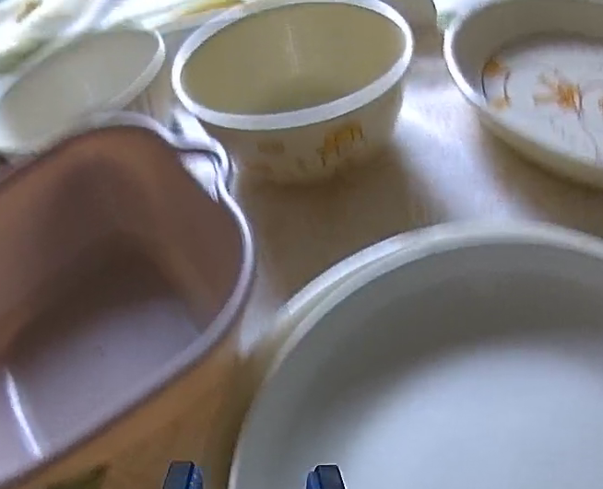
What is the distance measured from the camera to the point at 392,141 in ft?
0.893

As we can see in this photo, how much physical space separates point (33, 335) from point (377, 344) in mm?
157

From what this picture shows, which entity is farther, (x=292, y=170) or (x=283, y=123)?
(x=292, y=170)

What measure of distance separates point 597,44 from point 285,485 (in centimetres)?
31.1

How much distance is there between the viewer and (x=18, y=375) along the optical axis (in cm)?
22.4

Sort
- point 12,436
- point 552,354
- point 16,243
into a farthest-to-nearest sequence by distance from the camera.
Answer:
point 16,243 > point 12,436 > point 552,354

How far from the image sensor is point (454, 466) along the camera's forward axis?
0.558 ft

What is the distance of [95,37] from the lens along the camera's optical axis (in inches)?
11.93

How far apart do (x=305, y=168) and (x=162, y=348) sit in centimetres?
9.6

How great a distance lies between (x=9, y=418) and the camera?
207 millimetres

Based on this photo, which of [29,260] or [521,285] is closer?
[521,285]

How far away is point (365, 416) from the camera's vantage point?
7.02 inches

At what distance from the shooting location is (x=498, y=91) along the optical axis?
0.930 feet

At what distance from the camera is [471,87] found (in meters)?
0.256

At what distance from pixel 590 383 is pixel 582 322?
2.1cm

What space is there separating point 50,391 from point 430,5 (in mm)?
292

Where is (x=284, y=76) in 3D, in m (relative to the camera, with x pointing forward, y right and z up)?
(0.287, -0.008, 0.088)

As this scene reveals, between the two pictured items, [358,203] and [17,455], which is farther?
[358,203]

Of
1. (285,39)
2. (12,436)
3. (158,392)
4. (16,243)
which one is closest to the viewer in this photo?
(158,392)

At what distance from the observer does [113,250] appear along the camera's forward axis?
253 mm

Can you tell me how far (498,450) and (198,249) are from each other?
0.134 m

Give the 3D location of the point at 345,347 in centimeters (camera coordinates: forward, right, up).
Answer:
(18.0, 1.4, -3.3)

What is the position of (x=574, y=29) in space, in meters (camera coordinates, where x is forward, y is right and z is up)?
(0.307, 0.170, 0.140)
